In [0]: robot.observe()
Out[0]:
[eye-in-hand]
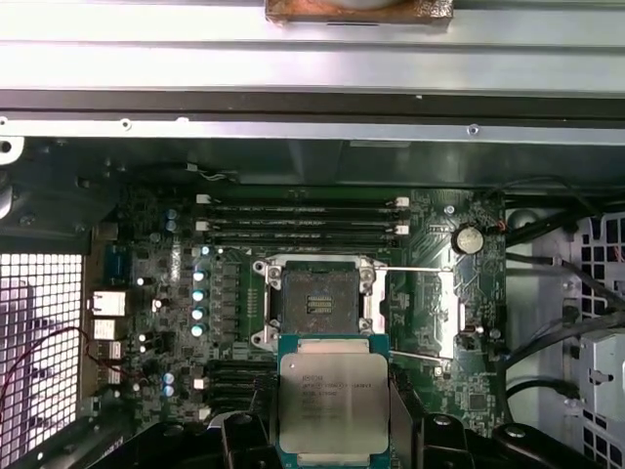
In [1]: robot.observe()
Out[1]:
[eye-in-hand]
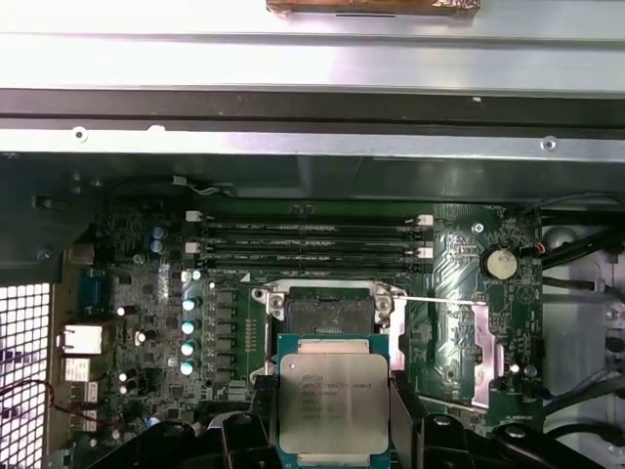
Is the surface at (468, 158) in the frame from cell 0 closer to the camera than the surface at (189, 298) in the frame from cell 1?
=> Yes
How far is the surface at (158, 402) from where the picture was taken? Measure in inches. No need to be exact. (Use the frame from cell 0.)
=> 12 inches
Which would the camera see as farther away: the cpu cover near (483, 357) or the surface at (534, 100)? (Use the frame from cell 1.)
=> The cpu cover near (483, 357)
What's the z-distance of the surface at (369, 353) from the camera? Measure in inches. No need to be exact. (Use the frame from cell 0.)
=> 6 inches
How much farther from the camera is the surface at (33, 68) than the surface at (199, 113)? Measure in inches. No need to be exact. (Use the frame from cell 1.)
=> 7 inches
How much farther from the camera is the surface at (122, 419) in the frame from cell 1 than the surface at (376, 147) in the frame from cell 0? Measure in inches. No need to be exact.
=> 2 inches
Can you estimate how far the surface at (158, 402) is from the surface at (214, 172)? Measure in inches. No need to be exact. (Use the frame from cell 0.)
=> 7 inches
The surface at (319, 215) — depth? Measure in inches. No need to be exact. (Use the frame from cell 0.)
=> 12 inches
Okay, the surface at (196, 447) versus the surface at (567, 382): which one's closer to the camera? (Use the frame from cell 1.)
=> The surface at (196, 447)
